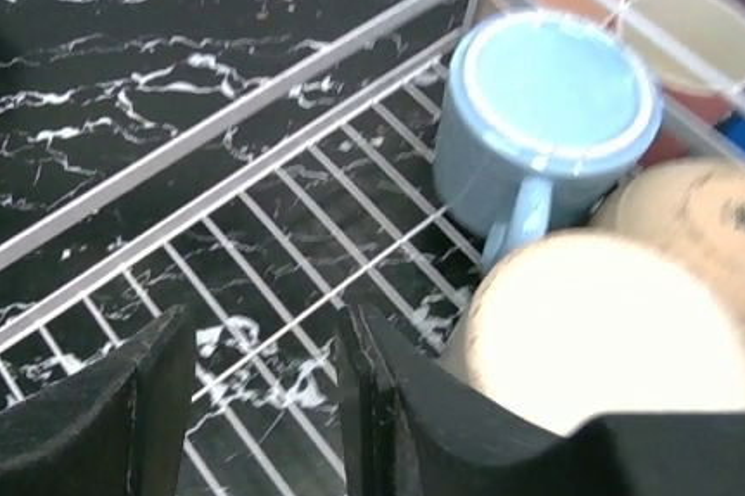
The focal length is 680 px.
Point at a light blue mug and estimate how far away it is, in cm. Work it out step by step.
Location: (553, 109)
Edge pixels: (436, 187), (630, 51)
Apparent span = √((630 − 436)² + (187 − 51)²) = 237 px
Physical span ≈ 11.7 cm
Depth = focal length × physical span ÷ apparent span = 680 × 11.7 ÷ 237 = 33.6 cm
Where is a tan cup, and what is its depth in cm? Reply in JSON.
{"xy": [730, 222], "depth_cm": 28.2}
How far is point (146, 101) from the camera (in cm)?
48.7
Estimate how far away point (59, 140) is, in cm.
47.1
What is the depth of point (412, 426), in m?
0.078
